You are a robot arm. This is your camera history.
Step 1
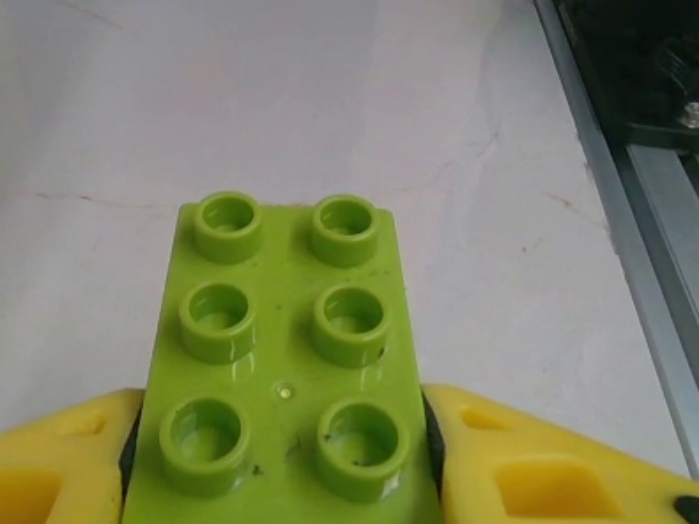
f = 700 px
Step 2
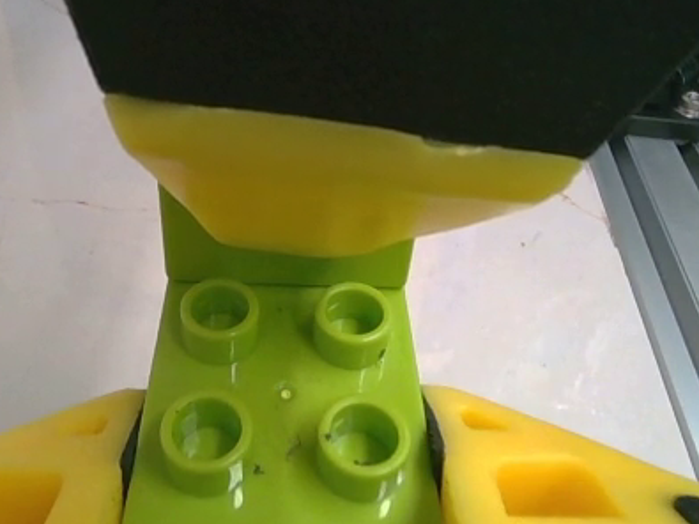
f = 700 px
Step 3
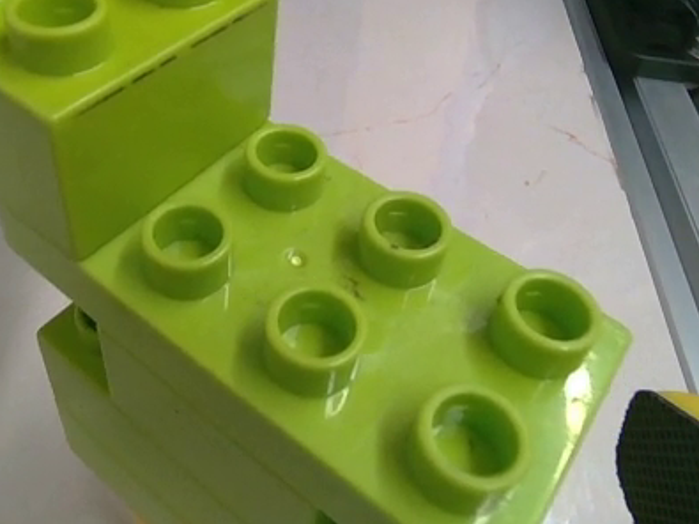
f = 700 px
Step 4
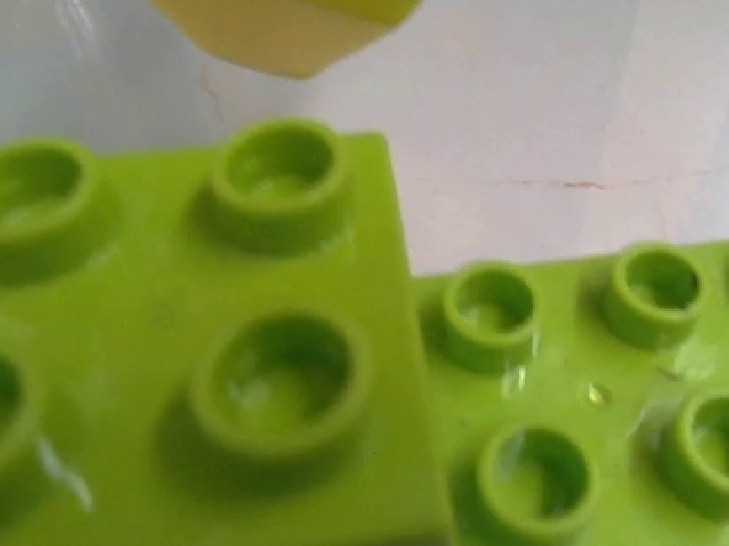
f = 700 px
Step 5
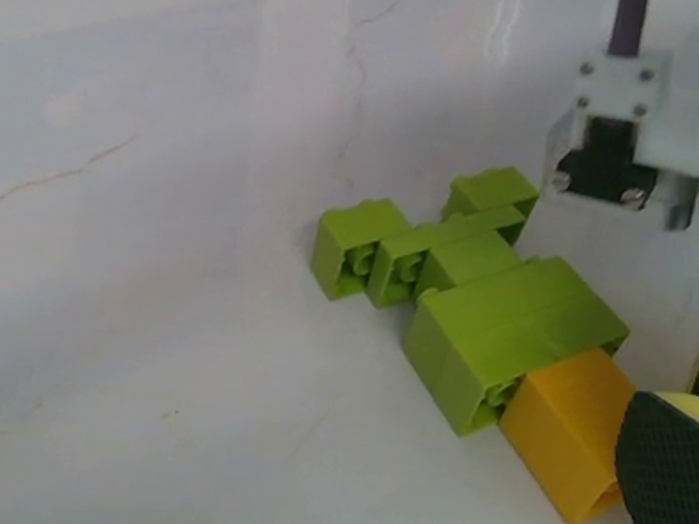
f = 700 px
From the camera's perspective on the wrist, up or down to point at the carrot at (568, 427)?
Down
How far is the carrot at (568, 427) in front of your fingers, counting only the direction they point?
8.7 centimetres
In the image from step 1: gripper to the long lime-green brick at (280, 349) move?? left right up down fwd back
Left 0.0 centimetres, up 1.6 centimetres, back 0.3 centimetres
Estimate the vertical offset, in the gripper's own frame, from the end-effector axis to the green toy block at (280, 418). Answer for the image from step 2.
Up 1.4 centimetres
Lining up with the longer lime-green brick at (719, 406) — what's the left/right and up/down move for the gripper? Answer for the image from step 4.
Right 2.3 centimetres, up 2.4 centimetres
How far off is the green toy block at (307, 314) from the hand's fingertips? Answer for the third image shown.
3.3 centimetres
